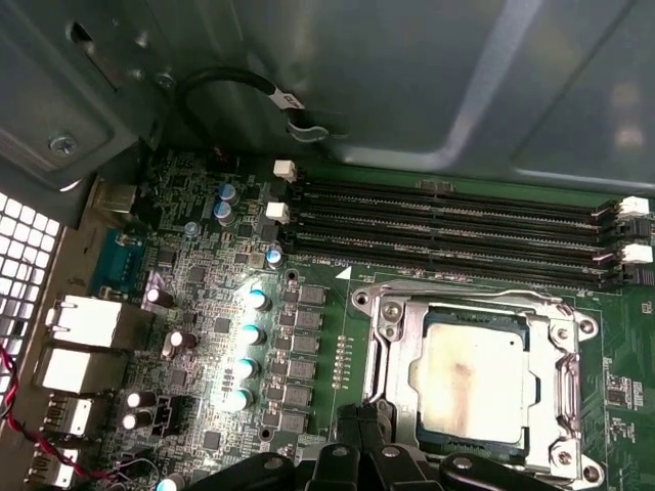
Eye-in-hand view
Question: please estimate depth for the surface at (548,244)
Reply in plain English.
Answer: It's 7.0 inches away.

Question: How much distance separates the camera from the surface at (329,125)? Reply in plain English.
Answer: About 6.8 inches.

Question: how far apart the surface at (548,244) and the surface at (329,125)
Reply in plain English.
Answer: Around 4.3 inches.

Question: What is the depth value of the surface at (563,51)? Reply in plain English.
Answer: Somewhere near 4.6 inches.

